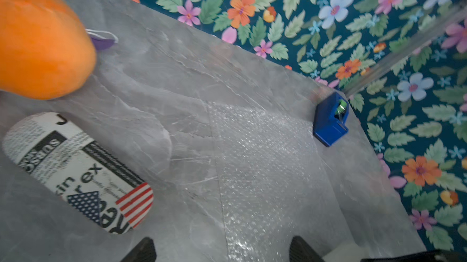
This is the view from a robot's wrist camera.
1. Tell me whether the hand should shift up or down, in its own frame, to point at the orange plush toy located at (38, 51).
Go up.
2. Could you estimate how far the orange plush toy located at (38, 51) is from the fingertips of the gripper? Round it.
It's 25 centimeters.
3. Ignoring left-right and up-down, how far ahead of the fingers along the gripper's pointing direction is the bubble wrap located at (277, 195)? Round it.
Still 19 centimeters.
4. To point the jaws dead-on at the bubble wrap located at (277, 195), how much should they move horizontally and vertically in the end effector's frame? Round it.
Move the gripper 9 centimeters to the right and 14 centimeters down.
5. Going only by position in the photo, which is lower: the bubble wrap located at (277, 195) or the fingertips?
In the photo, the fingertips appear lower than the bubble wrap located at (277, 195).
